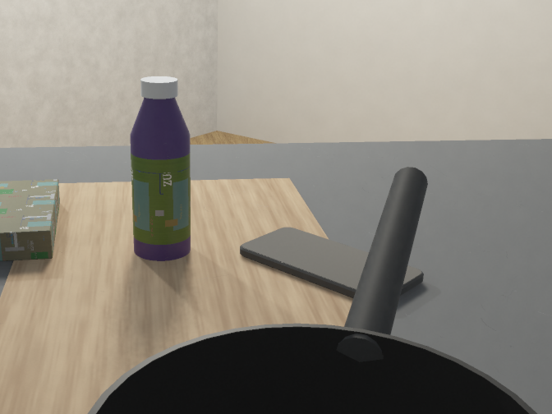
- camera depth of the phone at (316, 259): 622 millimetres
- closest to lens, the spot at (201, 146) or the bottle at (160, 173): the bottle at (160, 173)
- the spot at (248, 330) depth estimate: 331 millimetres
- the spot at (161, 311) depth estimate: 543 millimetres
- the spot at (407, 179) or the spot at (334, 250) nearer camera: the spot at (407, 179)
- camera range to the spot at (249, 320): 536 millimetres
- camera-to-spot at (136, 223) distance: 626 millimetres
